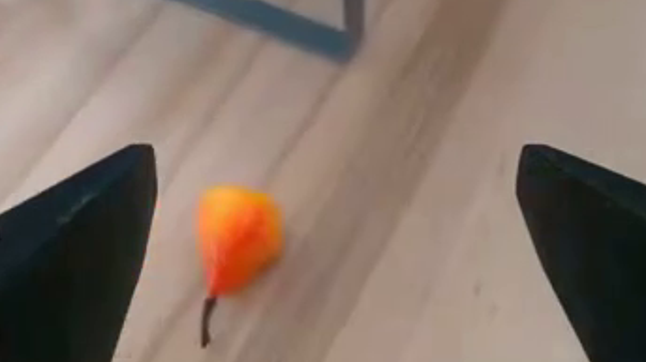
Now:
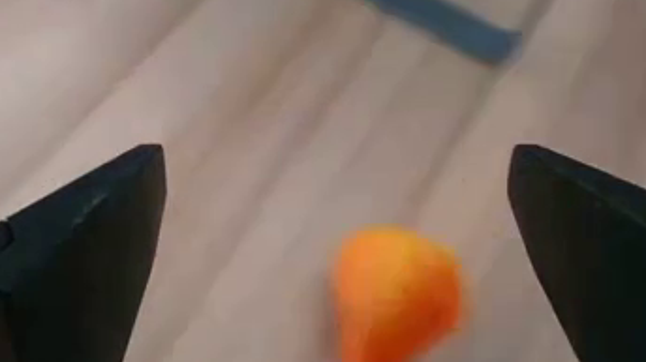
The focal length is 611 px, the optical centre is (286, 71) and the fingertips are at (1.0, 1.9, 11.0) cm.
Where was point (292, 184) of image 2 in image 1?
[190, 166]
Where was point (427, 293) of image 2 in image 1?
[252, 229]
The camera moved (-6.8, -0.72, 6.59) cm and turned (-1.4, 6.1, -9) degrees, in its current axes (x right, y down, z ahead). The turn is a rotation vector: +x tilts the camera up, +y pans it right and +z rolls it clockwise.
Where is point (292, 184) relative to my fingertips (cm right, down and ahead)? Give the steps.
Match in image 1: (190, 166)
Lens distortion: small
Corrected for the turn = (190, 166) rotated by (1.4, -6.1, 9) degrees = (110, 131)
Disparity in x = 110 - 292 = -182 px
Pixels from centre = 110 - 286 = -176 px
Depth = (focal length * move right - pixels from centre * move ahead) / disparity = (611 * (-6.8) - (-176) * 6.59) / (-182) = (-4154.8 - (-1159.84)) / (-182) = -2994.96 / (-182) = 16.5 cm
Right of the camera = (x - centre x) * depth / focal length = (292 - 286) * 16.5 / 611 = 0.2 cm
Down from the camera = (y - centre y) * depth / focal length = (184 - 71) * 16.5 / 611 = 3.1 cm
From the fingertips = (right, down, depth) - fingertips = (0.2, 3.1, 16.5) - (1.0, 1.9, 11.0) = (-0.8, 1.2, 5.5) cm
Between the fingers? no
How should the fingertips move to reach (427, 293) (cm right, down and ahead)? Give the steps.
Match in image 1: (252, 229)
Lens distortion: small
Corrected for the turn = (252, 229) rotated by (1.4, -6.1, 9) degrees = (163, 203)
Disparity in x = 163 - 427 = -264 px
Pixels from centre = 163 - 286 = -123 px
Depth = (focal length * move right - pixels from centre * move ahead) / disparity = (611 * (-6.8) - (-123) * 6.59) / (-264) = (-4154.8 - (-810.57)) / (-264) = -3344.23 / (-264) = 12.7 cm
Right of the camera = (x - centre x) * depth / focal length = (427 - 286) * 12.7 / 611 = 2.9 cm
Down from the camera = (y - centre y) * depth / focal length = (293 - 71) * 12.7 / 611 = 4.6 cm
From the fingertips = (right, down, depth) - fingertips = (2.9, 4.6, 12.7) - (1.0, 1.9, 11.0) = (1.9, 2.7, 1.7) cm
Between the fingers? no
